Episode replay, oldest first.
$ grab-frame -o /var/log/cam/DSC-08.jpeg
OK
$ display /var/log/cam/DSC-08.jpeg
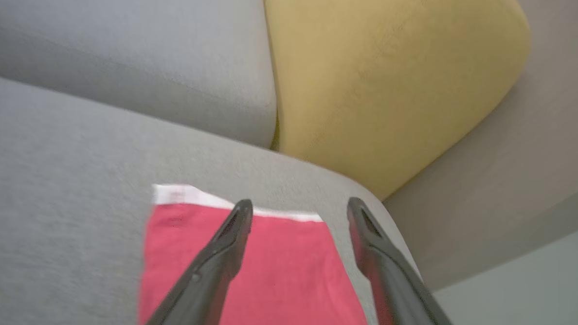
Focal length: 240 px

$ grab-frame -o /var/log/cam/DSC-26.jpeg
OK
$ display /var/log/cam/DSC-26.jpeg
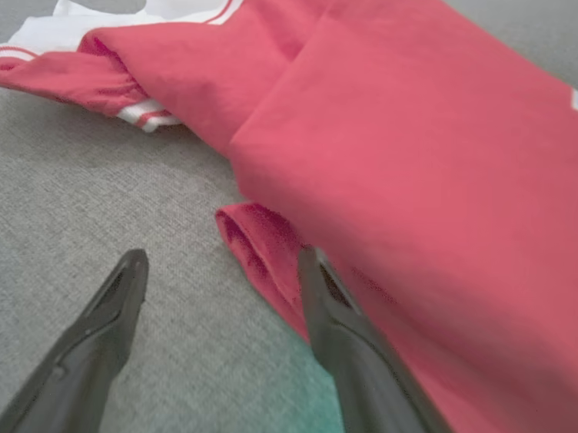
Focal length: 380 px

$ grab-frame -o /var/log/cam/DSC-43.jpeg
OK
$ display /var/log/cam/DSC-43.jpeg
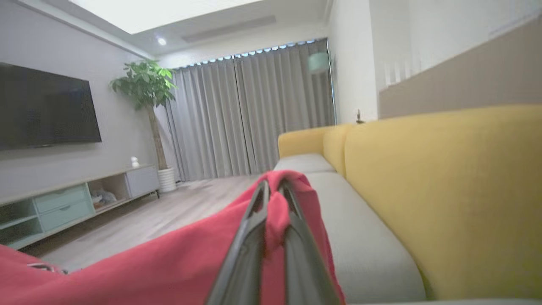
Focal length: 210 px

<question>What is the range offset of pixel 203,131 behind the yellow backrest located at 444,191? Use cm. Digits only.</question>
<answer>325.5</answer>
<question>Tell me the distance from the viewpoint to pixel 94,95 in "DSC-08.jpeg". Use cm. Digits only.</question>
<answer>36.6</answer>
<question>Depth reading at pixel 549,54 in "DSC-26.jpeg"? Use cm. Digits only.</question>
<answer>37.3</answer>
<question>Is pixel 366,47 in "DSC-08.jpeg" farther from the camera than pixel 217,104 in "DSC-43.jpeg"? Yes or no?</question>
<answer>No.</answer>
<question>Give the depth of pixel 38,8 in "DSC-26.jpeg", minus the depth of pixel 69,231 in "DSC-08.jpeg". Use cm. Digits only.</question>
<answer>11.9</answer>
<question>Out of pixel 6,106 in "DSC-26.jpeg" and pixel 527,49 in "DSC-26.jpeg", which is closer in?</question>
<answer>pixel 6,106 in "DSC-26.jpeg"</answer>
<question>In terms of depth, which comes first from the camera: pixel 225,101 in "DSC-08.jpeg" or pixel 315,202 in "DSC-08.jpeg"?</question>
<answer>pixel 315,202 in "DSC-08.jpeg"</answer>
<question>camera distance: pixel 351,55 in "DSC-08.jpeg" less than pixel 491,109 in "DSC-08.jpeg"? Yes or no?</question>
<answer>Yes.</answer>
